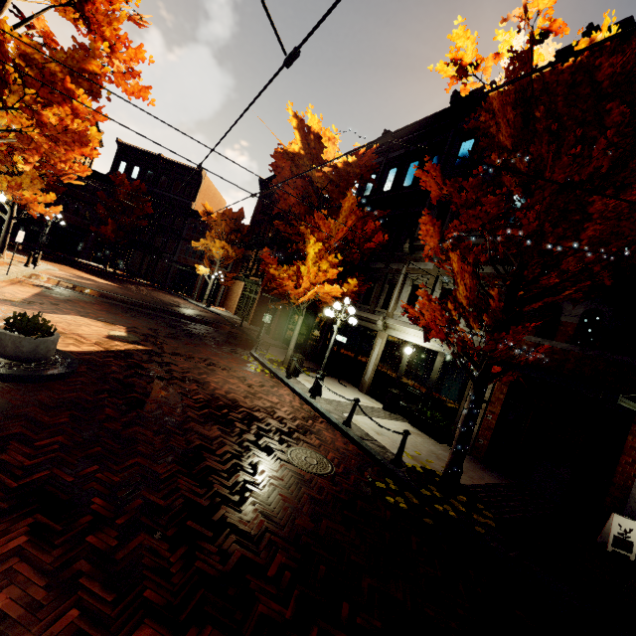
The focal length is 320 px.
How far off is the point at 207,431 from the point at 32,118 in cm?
1023

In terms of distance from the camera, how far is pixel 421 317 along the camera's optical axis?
291 inches

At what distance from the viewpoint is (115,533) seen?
3.36 meters

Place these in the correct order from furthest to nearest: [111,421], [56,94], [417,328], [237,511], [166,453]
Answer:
[417,328] → [56,94] → [111,421] → [166,453] → [237,511]

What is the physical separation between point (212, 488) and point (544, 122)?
8102mm

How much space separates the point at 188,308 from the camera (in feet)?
83.9

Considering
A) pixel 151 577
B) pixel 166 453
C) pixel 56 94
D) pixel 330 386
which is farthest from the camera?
pixel 330 386

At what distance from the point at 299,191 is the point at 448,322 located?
381 inches

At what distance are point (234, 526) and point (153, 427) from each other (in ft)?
8.57

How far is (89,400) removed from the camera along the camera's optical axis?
588cm

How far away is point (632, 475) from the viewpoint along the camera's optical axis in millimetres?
7516

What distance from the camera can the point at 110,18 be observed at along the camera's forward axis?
10.4 metres

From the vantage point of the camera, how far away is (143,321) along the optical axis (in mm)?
14602

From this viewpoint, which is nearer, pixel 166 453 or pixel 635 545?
pixel 166 453

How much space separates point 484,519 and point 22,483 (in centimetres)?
744

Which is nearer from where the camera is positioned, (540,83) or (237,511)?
(237,511)

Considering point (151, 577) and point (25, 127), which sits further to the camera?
point (25, 127)

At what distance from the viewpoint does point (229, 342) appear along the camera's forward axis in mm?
16859

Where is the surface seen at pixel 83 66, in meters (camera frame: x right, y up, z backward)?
(-6.32, 6.81, -8.59)

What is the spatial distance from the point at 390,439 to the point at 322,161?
1005 centimetres

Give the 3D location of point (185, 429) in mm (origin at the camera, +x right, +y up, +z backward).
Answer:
(-2523, -2126, -6047)

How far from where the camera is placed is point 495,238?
738 cm

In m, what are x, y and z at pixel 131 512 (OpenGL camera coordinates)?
(-2.17, -2.26, -3.70)
